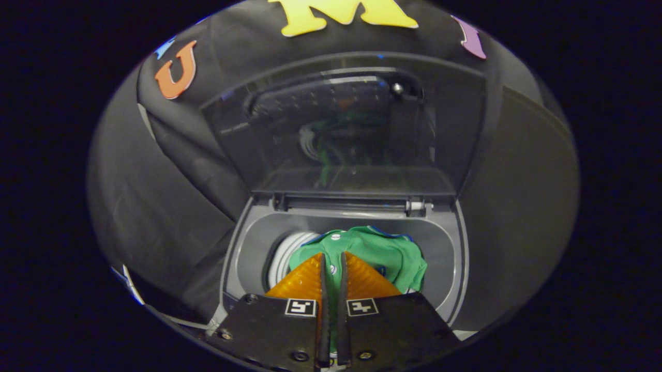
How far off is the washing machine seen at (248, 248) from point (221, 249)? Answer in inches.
It's about 33.4 in.

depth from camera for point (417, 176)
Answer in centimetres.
Somewhere near 20.4 cm.

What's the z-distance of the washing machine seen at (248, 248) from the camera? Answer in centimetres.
21.0 cm or so.

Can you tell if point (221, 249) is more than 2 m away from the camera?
No

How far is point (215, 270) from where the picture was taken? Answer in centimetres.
Depth: 63.3 cm.

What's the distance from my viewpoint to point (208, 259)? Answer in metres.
That's 0.631 m.

